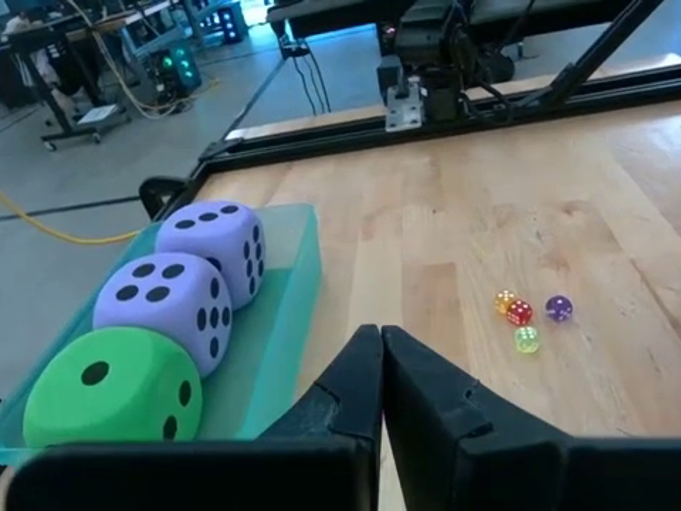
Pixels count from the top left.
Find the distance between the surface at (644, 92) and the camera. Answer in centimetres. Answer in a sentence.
The depth of the surface at (644, 92) is 57.9 centimetres.
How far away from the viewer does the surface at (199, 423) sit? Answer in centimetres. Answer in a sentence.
The surface at (199, 423) lies at roughly 32.9 centimetres from the camera.
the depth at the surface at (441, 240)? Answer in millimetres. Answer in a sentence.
Seen from the camera, the surface at (441, 240) lies at a depth of 447 millimetres.
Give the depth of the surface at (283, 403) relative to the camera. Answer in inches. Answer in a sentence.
Along the camera's viewing axis, the surface at (283, 403) is 12.2 inches out.
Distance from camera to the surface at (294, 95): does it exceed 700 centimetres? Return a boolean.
false
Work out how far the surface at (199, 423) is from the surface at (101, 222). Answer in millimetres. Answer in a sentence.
From the surface at (199, 423) to the surface at (101, 222) it is 2677 millimetres.
